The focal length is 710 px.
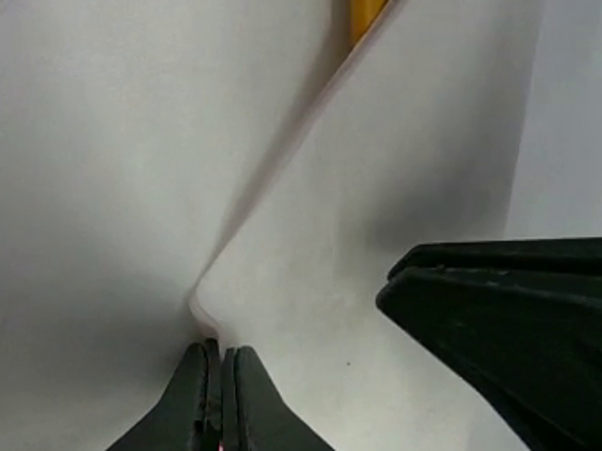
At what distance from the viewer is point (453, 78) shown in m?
0.167

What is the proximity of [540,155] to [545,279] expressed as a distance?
0.267ft

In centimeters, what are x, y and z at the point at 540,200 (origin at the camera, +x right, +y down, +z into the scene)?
(6.8, -0.7, 21.0)

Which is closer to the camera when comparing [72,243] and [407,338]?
[72,243]

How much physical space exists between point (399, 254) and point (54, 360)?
0.282 ft

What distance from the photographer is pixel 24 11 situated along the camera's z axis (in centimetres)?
10.6

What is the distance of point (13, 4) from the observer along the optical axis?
0.344 ft

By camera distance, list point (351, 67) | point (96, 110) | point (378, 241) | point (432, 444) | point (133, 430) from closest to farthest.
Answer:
point (133, 430) < point (96, 110) < point (351, 67) < point (378, 241) < point (432, 444)

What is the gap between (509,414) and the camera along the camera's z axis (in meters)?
0.140

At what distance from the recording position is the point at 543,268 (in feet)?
0.438

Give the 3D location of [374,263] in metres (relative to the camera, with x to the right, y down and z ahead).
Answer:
(0.017, 0.009, 0.170)

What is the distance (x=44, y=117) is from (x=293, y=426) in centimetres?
6.3

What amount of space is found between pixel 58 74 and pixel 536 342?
9.4 centimetres

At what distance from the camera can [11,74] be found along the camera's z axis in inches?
4.22

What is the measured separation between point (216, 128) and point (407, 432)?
0.368ft

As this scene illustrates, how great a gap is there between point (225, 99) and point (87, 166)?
29 millimetres

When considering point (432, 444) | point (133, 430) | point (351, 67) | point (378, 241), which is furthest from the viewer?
point (432, 444)

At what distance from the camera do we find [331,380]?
0.173 meters

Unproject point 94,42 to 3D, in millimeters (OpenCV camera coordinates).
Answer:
(-34, -30, 114)

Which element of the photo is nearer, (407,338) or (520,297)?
(520,297)

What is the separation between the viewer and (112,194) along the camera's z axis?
123 mm

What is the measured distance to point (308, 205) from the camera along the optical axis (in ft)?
0.495

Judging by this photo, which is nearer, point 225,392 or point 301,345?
point 225,392
